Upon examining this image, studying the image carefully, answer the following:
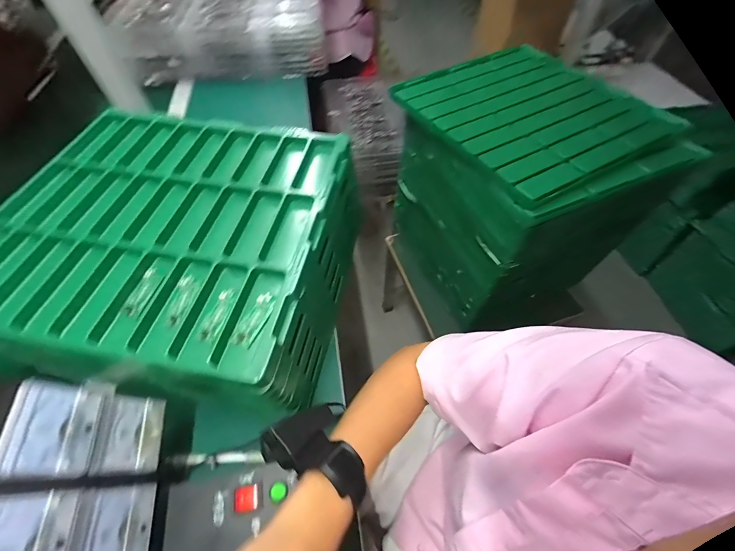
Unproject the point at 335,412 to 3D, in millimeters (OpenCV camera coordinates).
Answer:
(-37, 158, 367)

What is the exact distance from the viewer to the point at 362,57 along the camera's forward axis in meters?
1.489

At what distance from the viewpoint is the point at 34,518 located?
22.4 cm

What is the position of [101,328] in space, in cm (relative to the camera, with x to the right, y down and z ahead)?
(-26.0, 5.2, 31.1)

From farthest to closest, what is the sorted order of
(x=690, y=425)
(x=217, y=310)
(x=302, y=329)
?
(x=302, y=329)
(x=217, y=310)
(x=690, y=425)

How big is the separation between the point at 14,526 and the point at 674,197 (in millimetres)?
1406

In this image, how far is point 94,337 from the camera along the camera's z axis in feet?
1.001

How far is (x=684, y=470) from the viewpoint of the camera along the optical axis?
166mm

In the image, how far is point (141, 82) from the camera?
0.867 m

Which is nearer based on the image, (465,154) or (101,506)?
(101,506)

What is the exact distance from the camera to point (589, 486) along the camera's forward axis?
0.612ft

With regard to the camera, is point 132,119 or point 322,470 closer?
point 322,470

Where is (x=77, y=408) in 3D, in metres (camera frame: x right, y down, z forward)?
(-0.243, 0.112, 0.266)

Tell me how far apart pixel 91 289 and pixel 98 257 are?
4.2 cm

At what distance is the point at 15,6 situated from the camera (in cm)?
83.8

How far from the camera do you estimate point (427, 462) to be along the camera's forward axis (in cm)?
45.0

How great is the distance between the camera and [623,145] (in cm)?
52.2

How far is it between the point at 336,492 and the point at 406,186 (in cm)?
69.1

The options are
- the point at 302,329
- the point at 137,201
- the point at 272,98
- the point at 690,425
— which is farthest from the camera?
the point at 272,98

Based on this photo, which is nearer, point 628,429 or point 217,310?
point 628,429

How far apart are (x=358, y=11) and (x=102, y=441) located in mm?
1709

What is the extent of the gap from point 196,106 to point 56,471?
1.037 metres

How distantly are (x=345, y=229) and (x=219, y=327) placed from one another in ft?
0.830
